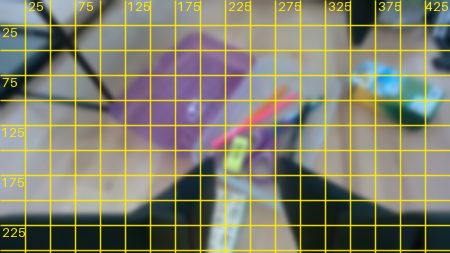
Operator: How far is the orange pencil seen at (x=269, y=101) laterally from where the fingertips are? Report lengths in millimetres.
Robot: 54 right
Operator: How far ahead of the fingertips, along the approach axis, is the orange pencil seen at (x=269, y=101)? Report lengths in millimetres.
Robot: 245
